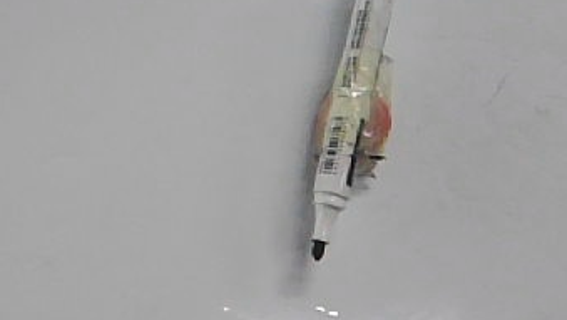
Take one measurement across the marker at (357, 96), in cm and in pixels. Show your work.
True size ≈ 1.8 cm
Edges: (331, 93), (377, 99)
Size in pixels = √((377 - 331)² + (99 - 93)²) = 46 px
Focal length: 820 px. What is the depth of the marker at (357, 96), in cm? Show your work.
Distance from the camera = focal length · true size / size in pixels = 820 · 1.8 / 46 = 32.1 cm
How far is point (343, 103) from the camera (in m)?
0.326
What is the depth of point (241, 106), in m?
0.351
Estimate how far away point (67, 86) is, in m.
0.353
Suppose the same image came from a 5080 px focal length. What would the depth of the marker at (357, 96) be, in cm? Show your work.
Distance from the camera = focal length · true size / size in pixels = 5080 · 1.8 / 46 = 198.8 cm
